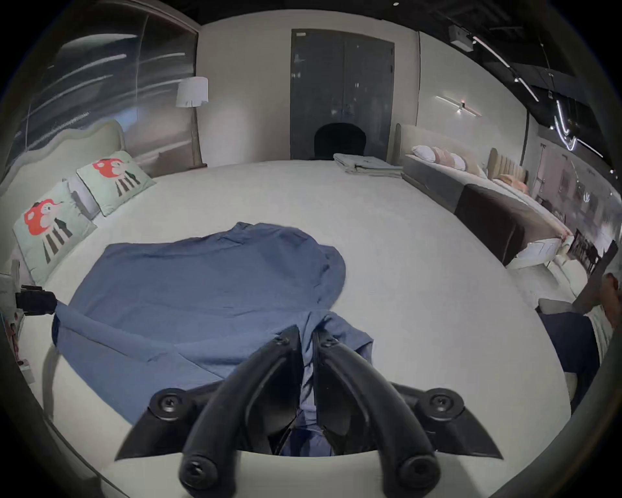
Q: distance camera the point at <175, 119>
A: 144.1 cm.
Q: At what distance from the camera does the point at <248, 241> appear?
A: Approximately 29.3 cm.
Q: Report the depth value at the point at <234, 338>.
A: The depth is 16.9 cm.
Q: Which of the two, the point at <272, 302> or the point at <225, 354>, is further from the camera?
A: The farther one is the point at <272, 302>.
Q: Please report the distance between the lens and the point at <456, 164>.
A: Approximately 187.7 cm.
